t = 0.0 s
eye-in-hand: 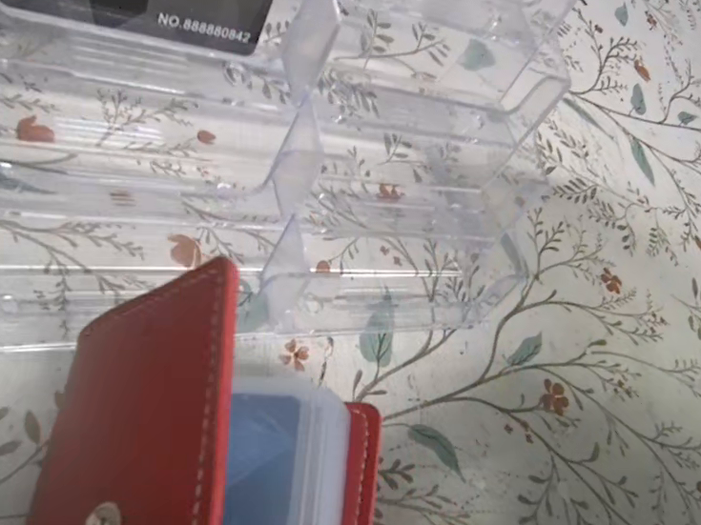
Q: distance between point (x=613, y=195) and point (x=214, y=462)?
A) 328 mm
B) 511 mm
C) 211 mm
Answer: A)
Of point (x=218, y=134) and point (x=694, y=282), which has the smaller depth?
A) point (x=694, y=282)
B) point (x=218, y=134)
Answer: B)
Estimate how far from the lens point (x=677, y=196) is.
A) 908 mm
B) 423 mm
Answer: B)
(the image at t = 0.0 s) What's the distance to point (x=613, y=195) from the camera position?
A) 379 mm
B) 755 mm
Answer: A)
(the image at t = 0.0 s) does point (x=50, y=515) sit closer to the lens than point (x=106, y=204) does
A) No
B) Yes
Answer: B)
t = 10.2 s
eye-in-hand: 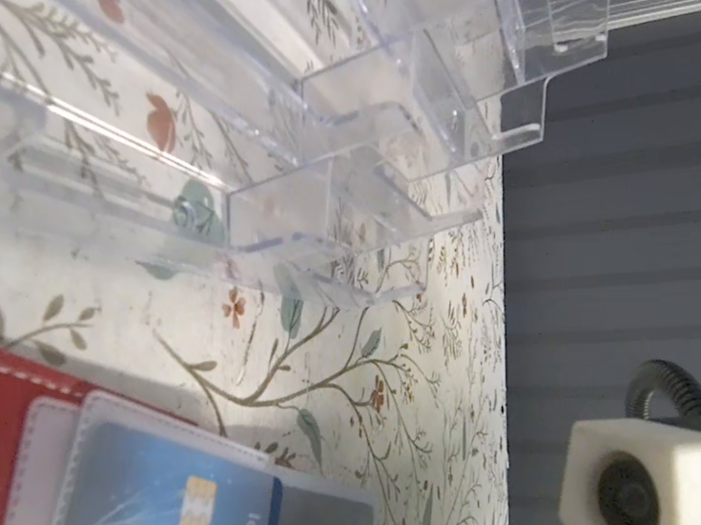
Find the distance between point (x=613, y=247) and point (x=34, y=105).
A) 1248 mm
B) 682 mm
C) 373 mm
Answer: B)
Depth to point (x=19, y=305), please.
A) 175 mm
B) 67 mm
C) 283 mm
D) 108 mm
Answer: D)
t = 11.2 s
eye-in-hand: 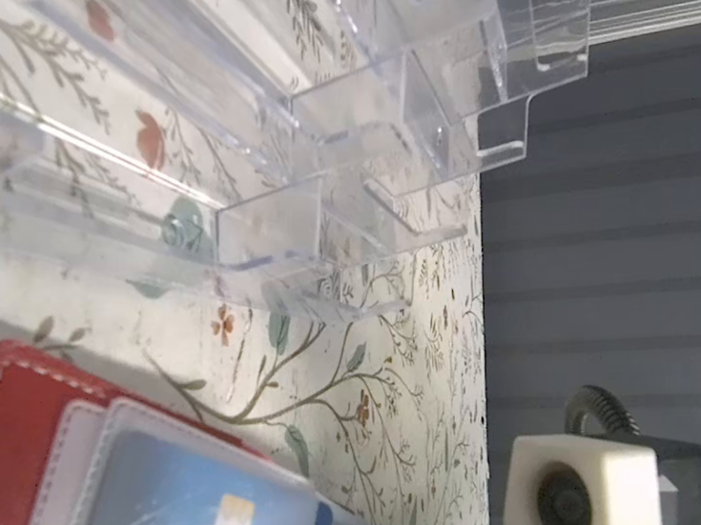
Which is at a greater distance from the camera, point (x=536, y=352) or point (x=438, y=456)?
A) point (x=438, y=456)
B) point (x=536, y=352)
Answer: B)
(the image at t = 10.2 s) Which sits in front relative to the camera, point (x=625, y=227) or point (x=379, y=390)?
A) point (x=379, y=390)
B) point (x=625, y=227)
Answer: A)
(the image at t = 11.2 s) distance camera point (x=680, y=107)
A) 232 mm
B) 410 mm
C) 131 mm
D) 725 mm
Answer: D)
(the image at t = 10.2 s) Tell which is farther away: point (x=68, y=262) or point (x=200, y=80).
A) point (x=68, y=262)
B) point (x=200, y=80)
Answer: B)
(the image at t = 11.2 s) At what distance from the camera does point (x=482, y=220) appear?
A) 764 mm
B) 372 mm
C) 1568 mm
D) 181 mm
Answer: A)
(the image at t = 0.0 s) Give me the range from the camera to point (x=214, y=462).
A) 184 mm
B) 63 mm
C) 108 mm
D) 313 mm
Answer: C)
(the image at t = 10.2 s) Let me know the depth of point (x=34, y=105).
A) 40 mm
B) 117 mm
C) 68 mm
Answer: B)
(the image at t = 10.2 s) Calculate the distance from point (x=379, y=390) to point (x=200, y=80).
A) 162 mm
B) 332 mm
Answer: A)
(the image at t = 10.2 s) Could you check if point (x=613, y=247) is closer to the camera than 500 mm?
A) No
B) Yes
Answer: A)
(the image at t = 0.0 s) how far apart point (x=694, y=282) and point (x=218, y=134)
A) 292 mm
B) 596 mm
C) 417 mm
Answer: A)
